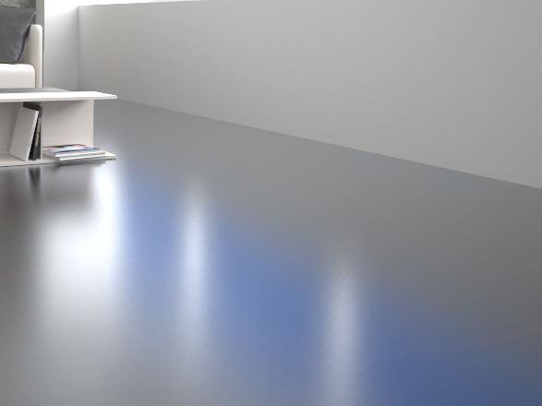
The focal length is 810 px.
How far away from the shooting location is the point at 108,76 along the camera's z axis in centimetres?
748

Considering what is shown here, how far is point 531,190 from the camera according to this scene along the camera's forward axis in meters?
3.59

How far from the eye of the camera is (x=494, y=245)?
2.64 m

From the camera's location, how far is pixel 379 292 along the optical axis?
213cm

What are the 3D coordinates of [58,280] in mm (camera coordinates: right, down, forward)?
(-549, 199, 2112)

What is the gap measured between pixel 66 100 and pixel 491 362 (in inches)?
104

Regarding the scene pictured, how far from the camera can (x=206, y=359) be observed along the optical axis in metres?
1.67

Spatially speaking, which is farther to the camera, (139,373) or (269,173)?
(269,173)

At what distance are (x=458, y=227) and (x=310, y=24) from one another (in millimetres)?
2330

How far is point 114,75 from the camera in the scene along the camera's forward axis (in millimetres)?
7376

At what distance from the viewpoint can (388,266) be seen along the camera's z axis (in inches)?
93.3

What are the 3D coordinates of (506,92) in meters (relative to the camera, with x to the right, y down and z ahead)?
(1.06, -0.50, 3.72)

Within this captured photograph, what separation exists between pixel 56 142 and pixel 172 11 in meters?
2.53

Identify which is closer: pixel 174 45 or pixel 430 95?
pixel 430 95

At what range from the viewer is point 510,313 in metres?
2.03

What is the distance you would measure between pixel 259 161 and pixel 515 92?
4.08 feet

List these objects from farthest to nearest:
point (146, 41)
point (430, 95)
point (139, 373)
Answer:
point (146, 41) > point (430, 95) > point (139, 373)

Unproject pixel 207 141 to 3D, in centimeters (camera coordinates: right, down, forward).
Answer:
(-37, -36, 473)

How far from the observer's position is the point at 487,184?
370 cm

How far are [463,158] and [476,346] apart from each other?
89.8 inches

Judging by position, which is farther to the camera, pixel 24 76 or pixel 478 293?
pixel 24 76

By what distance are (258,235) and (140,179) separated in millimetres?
1027

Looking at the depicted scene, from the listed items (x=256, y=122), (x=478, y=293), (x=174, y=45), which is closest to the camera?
(x=478, y=293)
